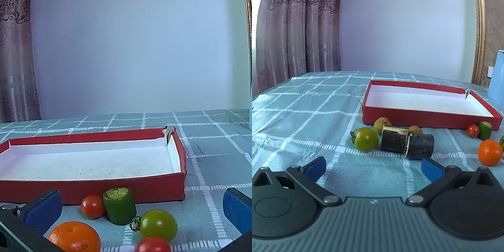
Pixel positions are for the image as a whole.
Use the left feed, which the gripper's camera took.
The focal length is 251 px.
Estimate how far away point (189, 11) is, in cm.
109.5
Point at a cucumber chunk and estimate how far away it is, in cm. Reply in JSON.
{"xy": [120, 205], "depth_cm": 23.9}
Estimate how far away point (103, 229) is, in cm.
23.5
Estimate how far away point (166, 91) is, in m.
1.229
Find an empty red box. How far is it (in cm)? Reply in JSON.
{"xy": [79, 186], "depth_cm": 26.5}
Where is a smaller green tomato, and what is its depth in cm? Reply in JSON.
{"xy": [157, 224], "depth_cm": 19.6}
